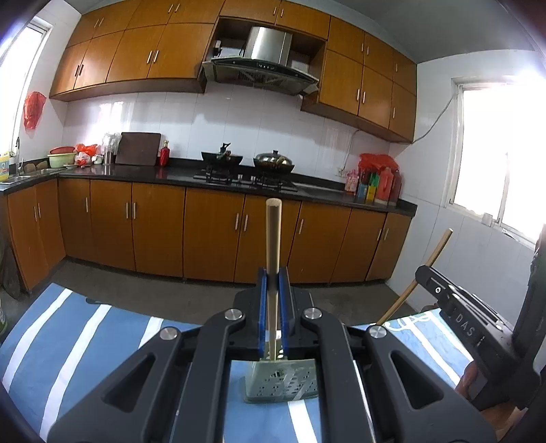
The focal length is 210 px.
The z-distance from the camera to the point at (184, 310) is 1.2m.
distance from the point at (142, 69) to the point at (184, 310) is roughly 1.8m
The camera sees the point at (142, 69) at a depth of 1.0m.
